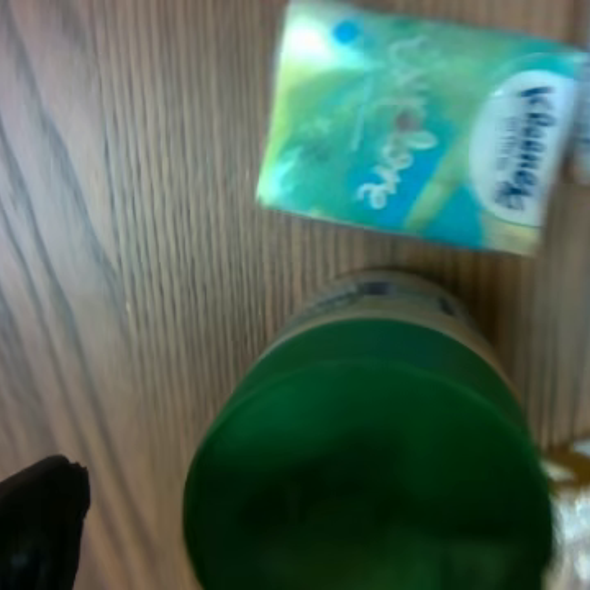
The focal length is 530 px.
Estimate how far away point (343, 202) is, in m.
0.132
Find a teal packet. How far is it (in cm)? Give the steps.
Position in the image: (423, 105)
Edge pixels: (274, 99), (563, 153)
Span in pixels = √((563 − 274)² + (153 − 99)²) = 294 px
Real span ≈ 7.2 cm
Depth = focal length × real span ÷ span in pixels = 530 × 7.2 ÷ 294 = 13.0 cm
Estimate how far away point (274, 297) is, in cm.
17.1
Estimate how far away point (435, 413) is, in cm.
8.2
